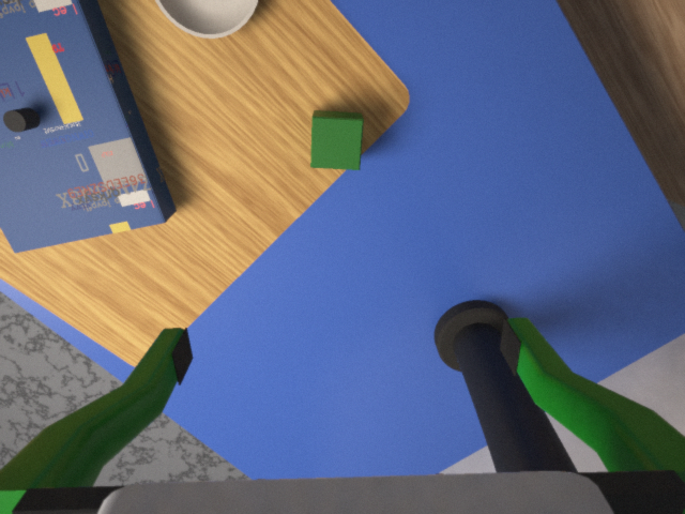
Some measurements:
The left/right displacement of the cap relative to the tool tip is 26 cm to the left.
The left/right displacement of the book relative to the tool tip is 23 cm to the left.
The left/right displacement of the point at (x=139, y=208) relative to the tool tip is 19 cm to the left.
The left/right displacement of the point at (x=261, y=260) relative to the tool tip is 9 cm to the left.
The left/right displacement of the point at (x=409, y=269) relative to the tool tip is 8 cm to the right.
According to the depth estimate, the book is 40 cm from the camera.
